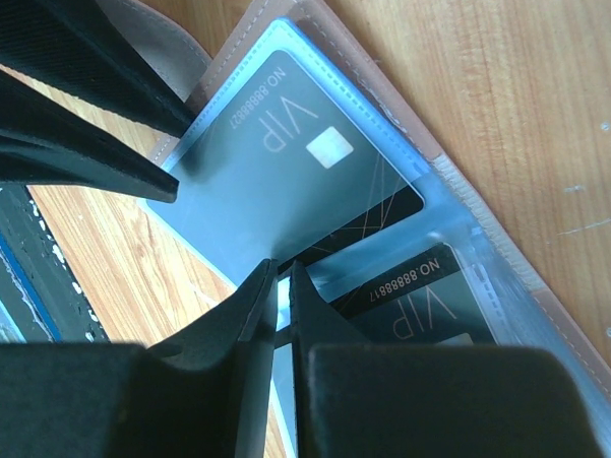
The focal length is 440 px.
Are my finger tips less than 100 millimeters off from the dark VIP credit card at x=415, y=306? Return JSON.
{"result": true}
